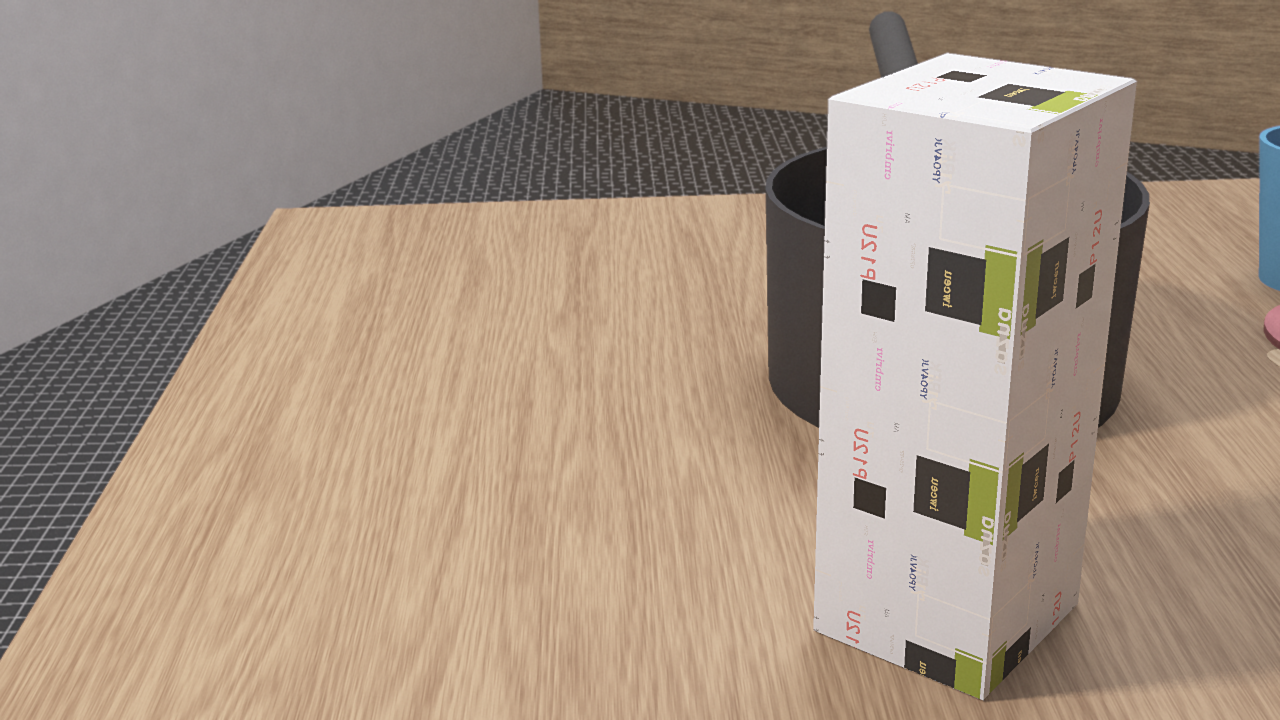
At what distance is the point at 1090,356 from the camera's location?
49.0 cm

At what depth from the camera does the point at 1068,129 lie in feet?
1.417

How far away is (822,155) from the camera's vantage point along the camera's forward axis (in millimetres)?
741

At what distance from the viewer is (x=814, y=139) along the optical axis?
4.162 metres

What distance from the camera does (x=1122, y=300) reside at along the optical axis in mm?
647

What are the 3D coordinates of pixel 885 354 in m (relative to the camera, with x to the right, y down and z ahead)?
(0.076, -0.002, 0.469)

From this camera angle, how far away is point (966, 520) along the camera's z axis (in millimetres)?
470

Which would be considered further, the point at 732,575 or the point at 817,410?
the point at 817,410

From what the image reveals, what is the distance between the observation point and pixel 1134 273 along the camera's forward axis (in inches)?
25.66

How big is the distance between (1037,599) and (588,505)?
0.623 feet

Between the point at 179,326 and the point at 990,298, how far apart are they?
2778 millimetres

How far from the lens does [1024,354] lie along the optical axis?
17.59 inches

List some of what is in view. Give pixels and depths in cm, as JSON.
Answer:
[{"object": "box", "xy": [964, 357], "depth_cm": 45.1}]

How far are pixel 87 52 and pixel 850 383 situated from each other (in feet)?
9.323

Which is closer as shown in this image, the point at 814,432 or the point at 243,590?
the point at 243,590

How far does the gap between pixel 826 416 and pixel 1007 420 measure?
65 millimetres

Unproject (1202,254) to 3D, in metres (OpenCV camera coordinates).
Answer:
(0.323, -0.061, 0.866)

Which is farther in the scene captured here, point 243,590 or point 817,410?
point 817,410
